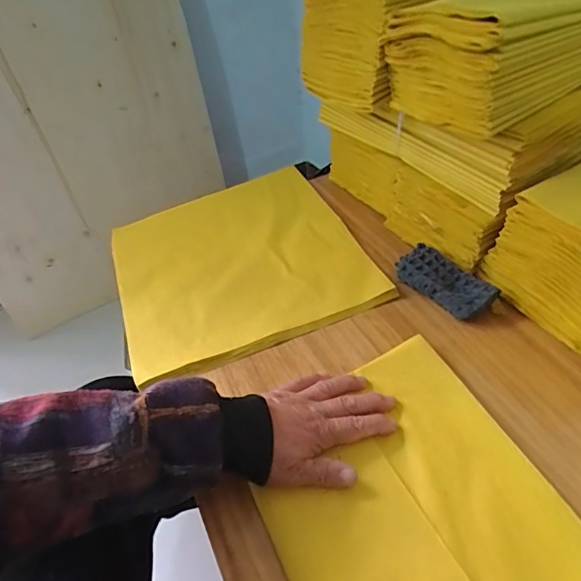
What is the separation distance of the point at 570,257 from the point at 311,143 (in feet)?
3.646

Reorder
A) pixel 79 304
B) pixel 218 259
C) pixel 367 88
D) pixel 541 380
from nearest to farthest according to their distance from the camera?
pixel 541 380
pixel 367 88
pixel 218 259
pixel 79 304

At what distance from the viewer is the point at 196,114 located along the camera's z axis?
3.680 ft

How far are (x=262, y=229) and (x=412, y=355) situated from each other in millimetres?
277

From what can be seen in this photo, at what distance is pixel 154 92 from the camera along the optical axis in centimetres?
100.9

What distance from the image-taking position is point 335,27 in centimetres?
52.7

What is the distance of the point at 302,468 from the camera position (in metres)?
0.361

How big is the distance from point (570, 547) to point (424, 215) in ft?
1.180

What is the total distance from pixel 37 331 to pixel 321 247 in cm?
84.6

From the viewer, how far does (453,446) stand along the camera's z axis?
0.389 meters

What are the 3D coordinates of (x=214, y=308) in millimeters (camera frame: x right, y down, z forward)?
(-89, 21, 538)

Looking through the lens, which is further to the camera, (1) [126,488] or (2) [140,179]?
(2) [140,179]

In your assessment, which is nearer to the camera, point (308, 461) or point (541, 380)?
point (308, 461)

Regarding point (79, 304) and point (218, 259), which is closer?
point (218, 259)

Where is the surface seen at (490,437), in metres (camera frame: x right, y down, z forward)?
(0.168, 0.124, 0.387)

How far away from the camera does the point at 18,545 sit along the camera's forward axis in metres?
0.294

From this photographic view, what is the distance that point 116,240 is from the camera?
63.2cm

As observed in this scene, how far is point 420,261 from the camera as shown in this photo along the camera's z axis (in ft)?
1.712

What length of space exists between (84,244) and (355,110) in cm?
78.4

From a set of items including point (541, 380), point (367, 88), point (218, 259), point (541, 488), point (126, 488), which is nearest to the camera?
point (126, 488)

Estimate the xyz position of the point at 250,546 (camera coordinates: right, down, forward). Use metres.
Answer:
(-0.030, 0.194, 0.349)

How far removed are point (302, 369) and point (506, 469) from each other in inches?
7.82

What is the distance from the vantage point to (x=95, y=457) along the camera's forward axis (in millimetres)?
299
